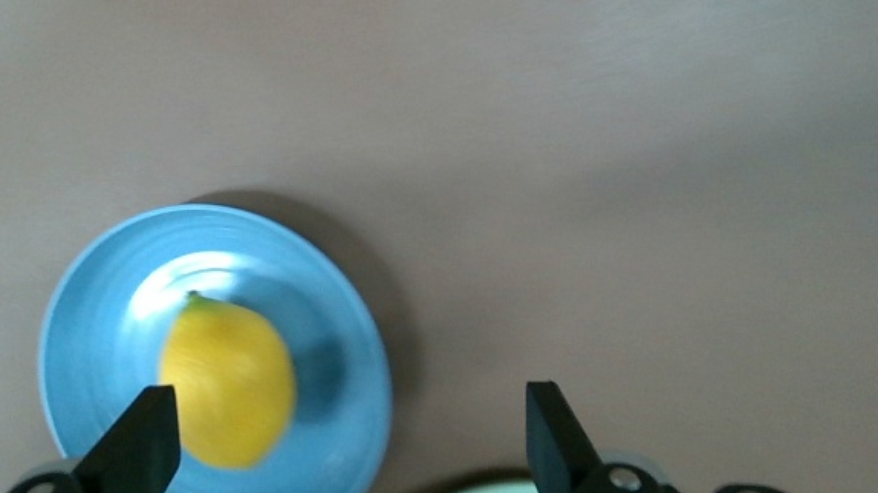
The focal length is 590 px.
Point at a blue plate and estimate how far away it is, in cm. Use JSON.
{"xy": [97, 325], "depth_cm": 32.0}
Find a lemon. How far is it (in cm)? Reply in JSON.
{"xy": [227, 385], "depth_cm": 26.7}
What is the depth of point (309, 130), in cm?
31.0
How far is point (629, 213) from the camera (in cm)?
29.0
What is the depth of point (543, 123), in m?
0.293
